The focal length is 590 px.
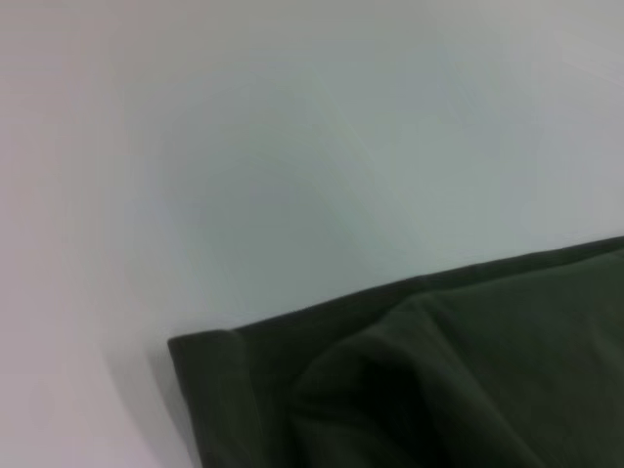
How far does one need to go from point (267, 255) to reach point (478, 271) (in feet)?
0.364

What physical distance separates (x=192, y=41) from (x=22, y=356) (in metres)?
0.197

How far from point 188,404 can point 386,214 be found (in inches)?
5.63

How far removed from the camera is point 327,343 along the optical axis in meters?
0.249

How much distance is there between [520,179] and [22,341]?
0.281 metres

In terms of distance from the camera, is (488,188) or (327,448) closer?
(327,448)

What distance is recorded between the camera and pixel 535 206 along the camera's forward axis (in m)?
0.351

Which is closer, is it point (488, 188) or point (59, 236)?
point (59, 236)

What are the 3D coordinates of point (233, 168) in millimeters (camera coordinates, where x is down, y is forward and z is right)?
(-32, 290, -38)

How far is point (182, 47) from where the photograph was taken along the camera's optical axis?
327 mm

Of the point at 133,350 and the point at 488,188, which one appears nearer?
the point at 133,350

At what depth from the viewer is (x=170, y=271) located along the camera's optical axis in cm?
24.7

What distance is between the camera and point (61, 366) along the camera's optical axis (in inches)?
8.34

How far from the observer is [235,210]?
0.905 feet

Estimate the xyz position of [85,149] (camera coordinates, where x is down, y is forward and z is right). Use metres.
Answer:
(-0.038, 0.267, -0.101)

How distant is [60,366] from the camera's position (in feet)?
0.694

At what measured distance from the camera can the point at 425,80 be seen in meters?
0.387
